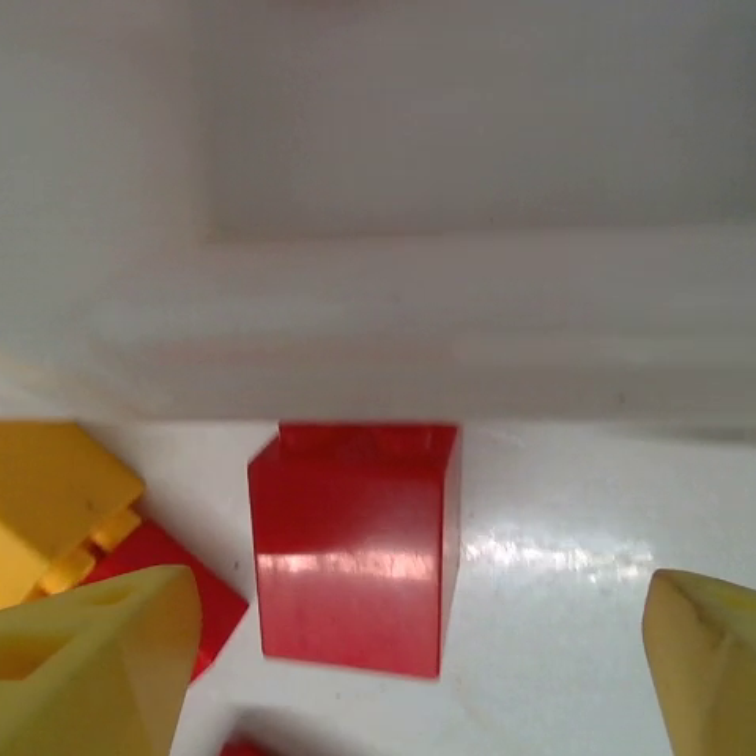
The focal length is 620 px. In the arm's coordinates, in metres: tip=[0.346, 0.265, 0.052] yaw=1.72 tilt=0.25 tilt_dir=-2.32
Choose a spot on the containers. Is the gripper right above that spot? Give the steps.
Containers: pixel (481, 340)
Where the gripper would land: (427, 581)
Gap right in the image ≈ 0.007 m
Gap up in the image ≈ 0.042 m
Image right, in the arm's axes = (cos(yaw), sin(yaw)) = (cos(1.72), sin(1.72)) = (-0.149, 0.989)
Image up, in the arm's axes = (-sin(yaw), cos(yaw)) = (-0.989, -0.149)
Move = gap right · image right + gap up · image up = 0.007 · (-0.149, 0.989) + 0.042 · (-0.989, -0.149) = (-0.043, 0.001) m
Goal = tip + move = (0.346, 0.265) + (-0.043, 0.001) = (0.303, 0.266) m
Length of the move = √((-0.043)² + 0.001²) = 0.043 m
Lined up (within 0.02 m)? 0.043 ≥ 0.02, so no
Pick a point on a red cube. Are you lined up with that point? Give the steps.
Red cube: pixel (353, 544)
Where the gripper would land: (427, 581)
Gap right in the image ≈ -0.012 m
Gap up in the image ≈ 0.005 m
Image right, in the arm's axes = (cos(yaw), sin(yaw)) = (cos(1.72), sin(1.72)) = (-0.149, 0.989)
Image up, in the arm's axes = (-sin(yaw), cos(yaw)) = (-0.989, -0.149)
Move = gap right · image right + gap up · image up = -0.012 · (-0.149, 0.989) + 0.005 · (-0.989, -0.149) = (-0.003, -0.013) m
Goal = tip + move = (0.346, 0.265) + (-0.003, -0.013) = (0.343, 0.252) m
Length of the move = √((-0.003)² + (-0.013)²) = 0.013 m
Lined up (within 0.02 m)? 0.013 < 0.02, so yes
